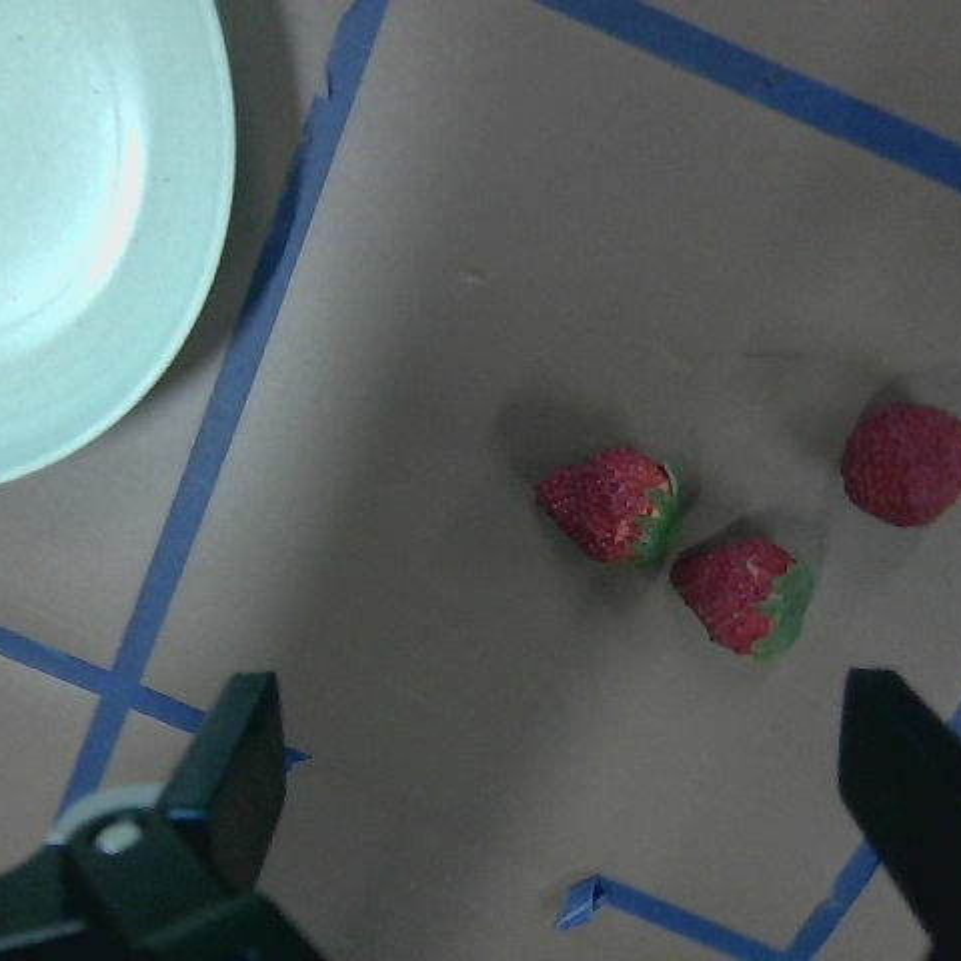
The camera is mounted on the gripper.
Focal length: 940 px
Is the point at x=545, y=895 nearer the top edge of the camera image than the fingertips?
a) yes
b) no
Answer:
b)
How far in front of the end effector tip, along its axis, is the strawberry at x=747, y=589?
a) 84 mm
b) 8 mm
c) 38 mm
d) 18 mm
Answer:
a)
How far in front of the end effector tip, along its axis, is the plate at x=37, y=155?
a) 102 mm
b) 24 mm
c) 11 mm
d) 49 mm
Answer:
a)
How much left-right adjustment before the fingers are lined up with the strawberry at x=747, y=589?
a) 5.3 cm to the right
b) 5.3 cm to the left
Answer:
a)
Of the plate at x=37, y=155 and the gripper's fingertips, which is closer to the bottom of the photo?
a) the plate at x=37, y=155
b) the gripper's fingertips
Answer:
b)
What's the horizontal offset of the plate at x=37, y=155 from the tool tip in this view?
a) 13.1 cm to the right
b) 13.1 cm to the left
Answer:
b)
